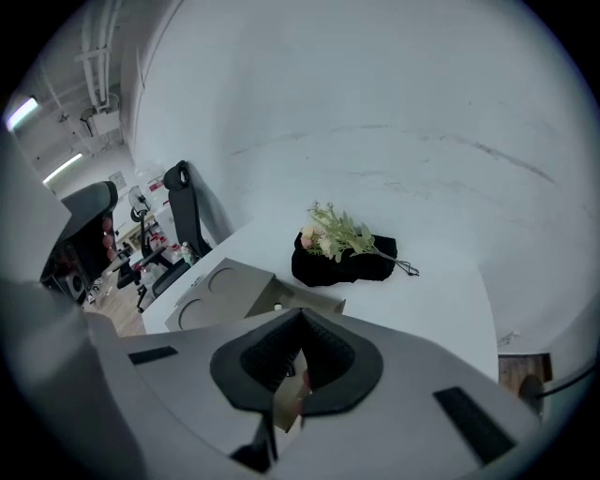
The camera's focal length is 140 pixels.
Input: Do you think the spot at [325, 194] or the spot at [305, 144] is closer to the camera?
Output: The spot at [305, 144]
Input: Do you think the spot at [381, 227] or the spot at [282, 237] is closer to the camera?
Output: The spot at [381, 227]
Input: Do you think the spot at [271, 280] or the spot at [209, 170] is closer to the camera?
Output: The spot at [271, 280]
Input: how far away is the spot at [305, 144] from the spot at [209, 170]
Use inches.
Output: Roughly 24.0 inches
